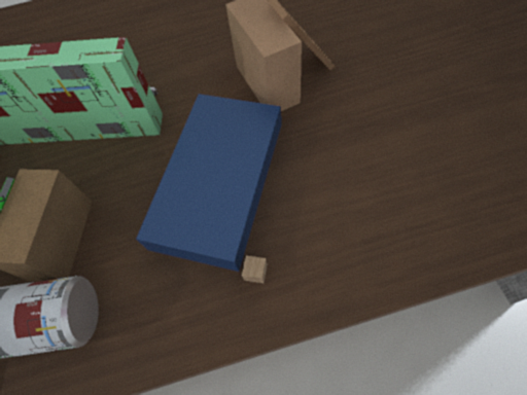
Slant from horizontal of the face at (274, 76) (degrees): 90 deg
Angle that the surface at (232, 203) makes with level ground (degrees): 0 deg
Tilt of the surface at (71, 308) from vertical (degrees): 2 deg
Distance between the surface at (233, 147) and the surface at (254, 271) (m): 0.162 metres
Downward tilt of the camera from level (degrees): 63 deg
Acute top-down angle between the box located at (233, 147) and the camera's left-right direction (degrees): 76 deg
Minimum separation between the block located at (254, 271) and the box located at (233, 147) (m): 0.007 metres
